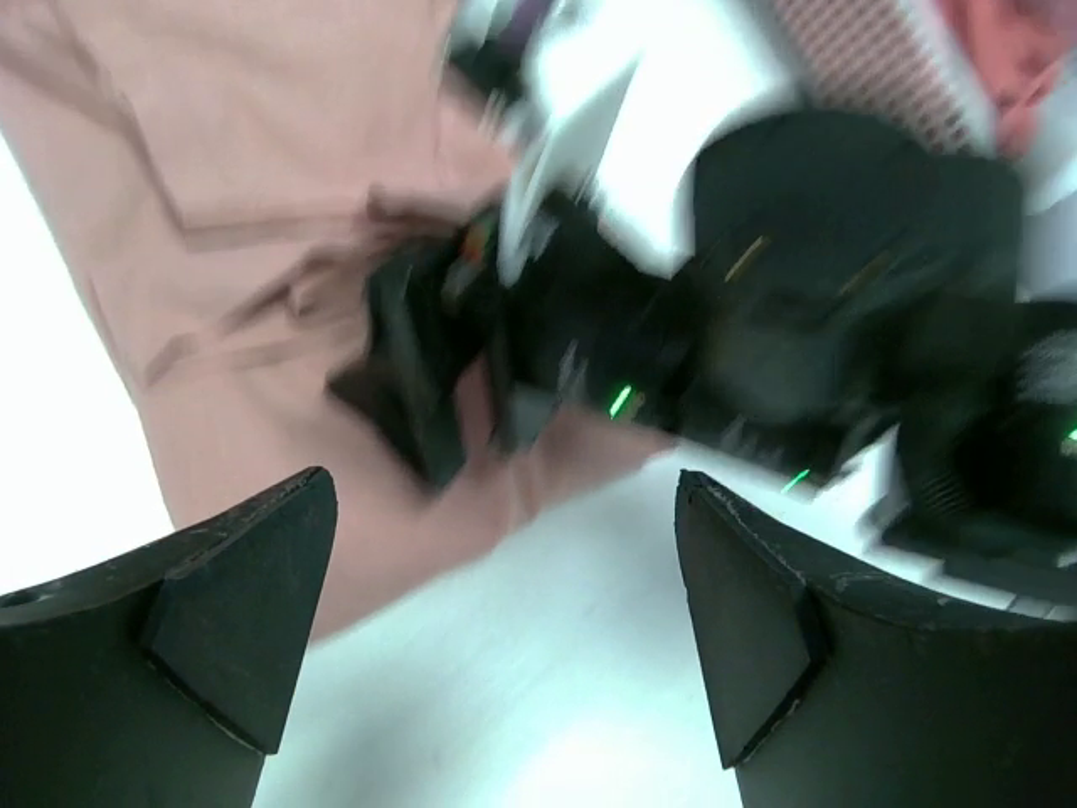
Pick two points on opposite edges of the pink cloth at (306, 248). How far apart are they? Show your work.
Physical size ≈ 21.3 cm
Edges: (108, 344), (503, 154)
Apparent size = √((503 - 108)² + (344 - 154)²) = 438 px
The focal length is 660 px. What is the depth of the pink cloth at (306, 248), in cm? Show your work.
Depth = focal length · physical size / apparent size = 660 · 21.3 / 438 = 32.1 cm
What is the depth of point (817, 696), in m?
0.075
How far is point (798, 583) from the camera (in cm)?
8.2
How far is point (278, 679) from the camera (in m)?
0.116
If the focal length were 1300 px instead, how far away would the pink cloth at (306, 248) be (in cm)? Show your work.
Depth = focal length · physical size / apparent size = 1300 · 21.3 / 438 = 63.2 cm
